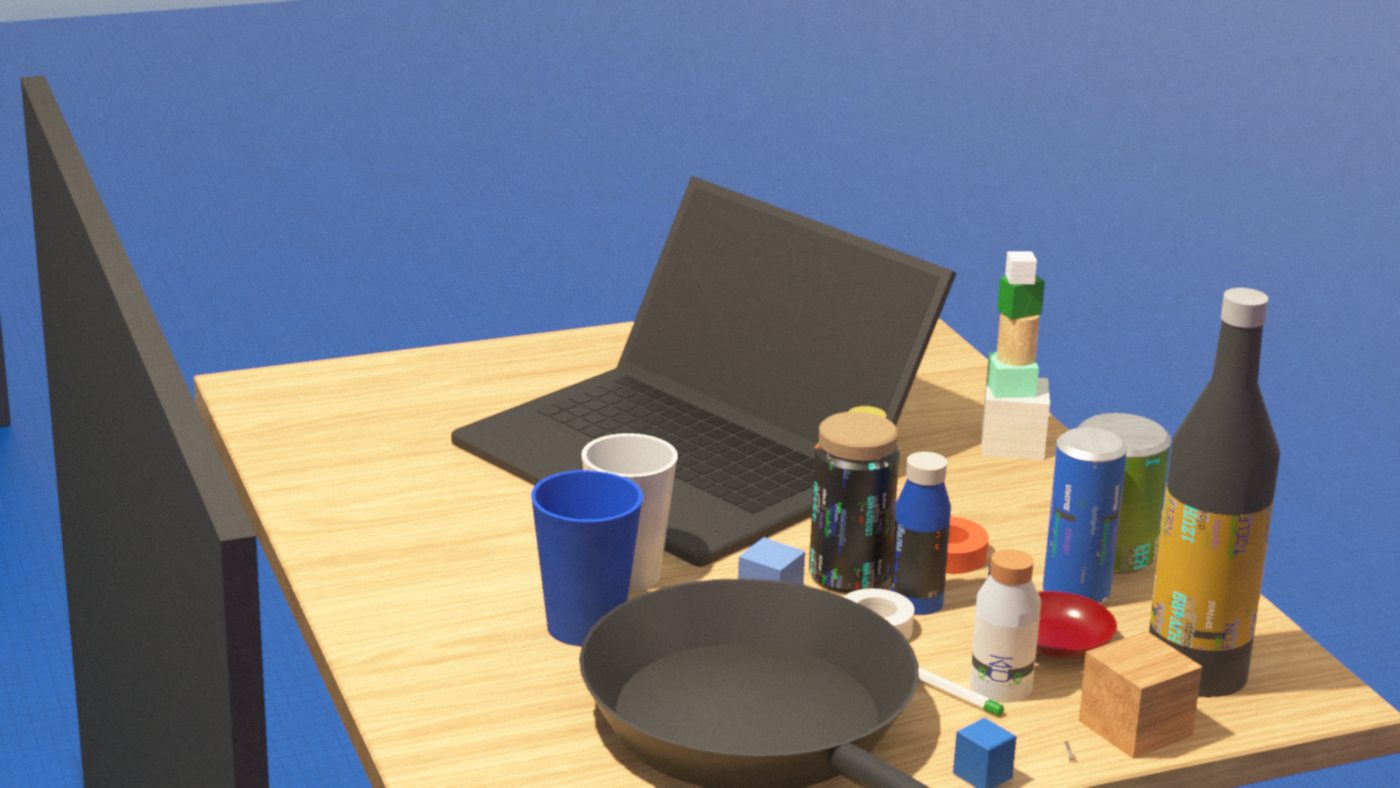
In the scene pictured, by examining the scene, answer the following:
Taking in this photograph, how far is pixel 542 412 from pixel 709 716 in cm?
49.6

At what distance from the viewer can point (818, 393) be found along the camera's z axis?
83.80 inches

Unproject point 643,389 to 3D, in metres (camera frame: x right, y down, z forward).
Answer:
(-0.051, -0.004, 2.226)

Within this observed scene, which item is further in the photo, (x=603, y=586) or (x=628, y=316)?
(x=628, y=316)

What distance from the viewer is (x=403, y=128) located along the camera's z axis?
5.275m

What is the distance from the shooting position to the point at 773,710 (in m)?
1.761

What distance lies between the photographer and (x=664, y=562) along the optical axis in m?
1.962

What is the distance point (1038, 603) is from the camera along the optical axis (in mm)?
1768

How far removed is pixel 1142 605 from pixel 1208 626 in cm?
14.7

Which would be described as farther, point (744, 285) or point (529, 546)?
point (744, 285)

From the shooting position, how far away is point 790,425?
2140 mm

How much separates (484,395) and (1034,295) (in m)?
0.504

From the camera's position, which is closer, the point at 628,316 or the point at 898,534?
the point at 898,534

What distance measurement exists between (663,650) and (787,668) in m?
0.092

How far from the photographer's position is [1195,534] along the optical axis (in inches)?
68.98

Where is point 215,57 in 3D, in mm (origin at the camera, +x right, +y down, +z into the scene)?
(-1115, -774, 5687)

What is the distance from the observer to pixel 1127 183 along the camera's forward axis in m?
5.098
